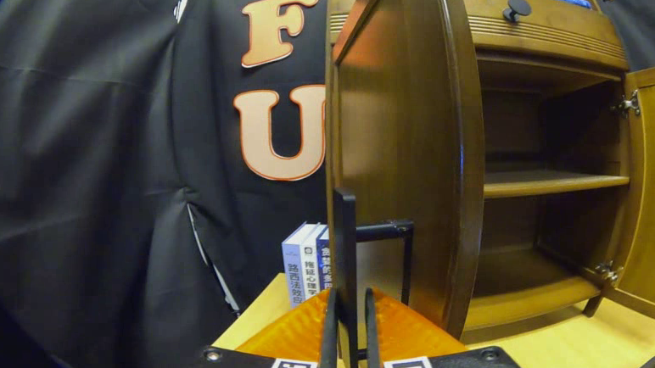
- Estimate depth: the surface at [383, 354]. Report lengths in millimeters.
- 79 millimeters
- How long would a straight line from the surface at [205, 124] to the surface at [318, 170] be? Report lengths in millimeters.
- 418 millimeters
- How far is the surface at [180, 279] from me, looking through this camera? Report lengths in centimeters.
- 75.1 centimeters
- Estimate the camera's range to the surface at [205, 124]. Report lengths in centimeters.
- 81.8 centimeters
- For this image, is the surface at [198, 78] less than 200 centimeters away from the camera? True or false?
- true
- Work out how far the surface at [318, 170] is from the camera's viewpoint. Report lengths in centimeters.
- 79.6 centimeters
